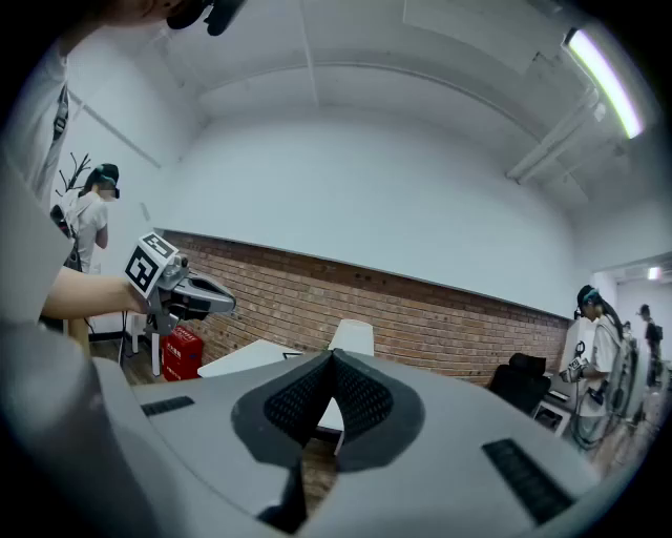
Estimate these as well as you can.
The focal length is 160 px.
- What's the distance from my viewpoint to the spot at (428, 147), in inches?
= 42
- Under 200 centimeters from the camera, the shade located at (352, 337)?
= yes
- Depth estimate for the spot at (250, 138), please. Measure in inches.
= 46
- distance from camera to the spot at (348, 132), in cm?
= 109
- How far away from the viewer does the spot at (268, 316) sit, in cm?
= 109
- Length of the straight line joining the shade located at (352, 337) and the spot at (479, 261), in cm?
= 107
